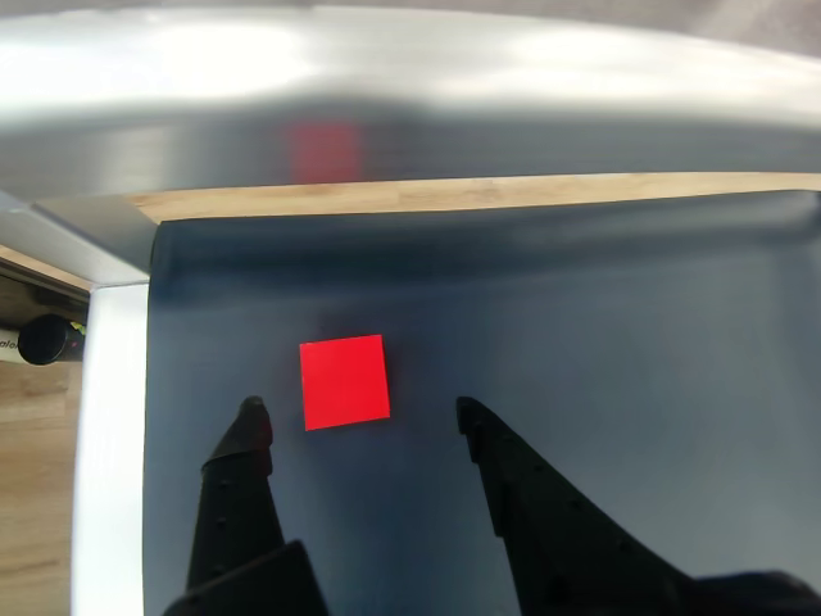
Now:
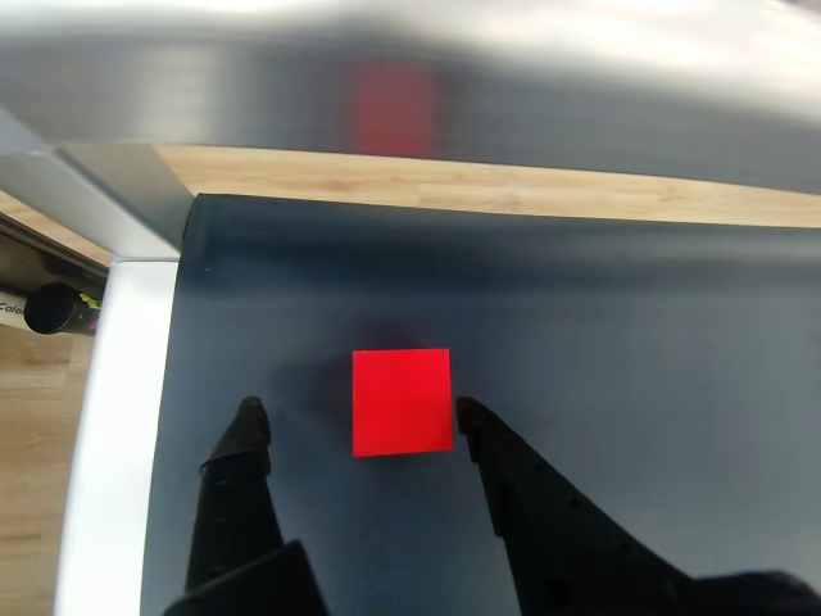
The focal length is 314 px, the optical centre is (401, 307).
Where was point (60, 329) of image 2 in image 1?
[55, 358]
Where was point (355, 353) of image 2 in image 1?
[302, 345]
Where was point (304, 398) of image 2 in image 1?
[273, 392]
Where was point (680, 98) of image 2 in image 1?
[521, 117]
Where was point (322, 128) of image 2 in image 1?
[241, 168]
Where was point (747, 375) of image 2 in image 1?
[673, 335]
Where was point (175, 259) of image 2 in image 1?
[146, 282]
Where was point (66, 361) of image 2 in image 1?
[64, 389]
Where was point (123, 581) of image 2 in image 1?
[127, 564]
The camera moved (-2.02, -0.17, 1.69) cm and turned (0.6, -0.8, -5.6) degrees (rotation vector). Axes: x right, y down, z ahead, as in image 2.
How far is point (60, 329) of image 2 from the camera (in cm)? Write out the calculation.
Match in image 1: (55, 358)
Lens distortion: small
Without the rotation = (55, 358) rotated by (-0.6, 0.8, 5.6) degrees = (61, 327)
Disparity in y = 327 - 329 = -2 px, too small to triangulate
Estimated depth ≈ 67.9 cm
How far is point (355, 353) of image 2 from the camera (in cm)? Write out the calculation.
Match in image 1: (302, 345)
Lens distortion: small
Without the rotation = (302, 345) rotated by (-0.6, 0.8, 5.6) degrees = (303, 339)
Disparity in x = 303 - 355 = -52 px
Pixels from centre = 303 - 401 = -98 px
Depth = (focal length · move right - pixels from centre · move ahead) / disparity = (314 · (-2.02) - (-98) · 1.69) / (-52) = (-634.28 - (-165.62)) / (-52) = -468.66 / (-52) = 9.0 cm
